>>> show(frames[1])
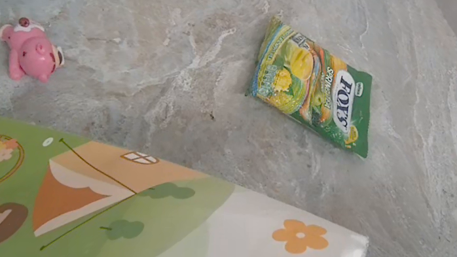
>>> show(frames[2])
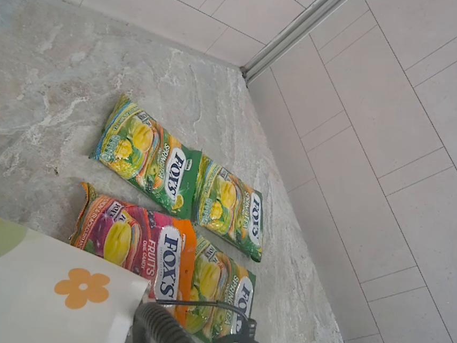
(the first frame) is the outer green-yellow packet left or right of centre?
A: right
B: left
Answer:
A
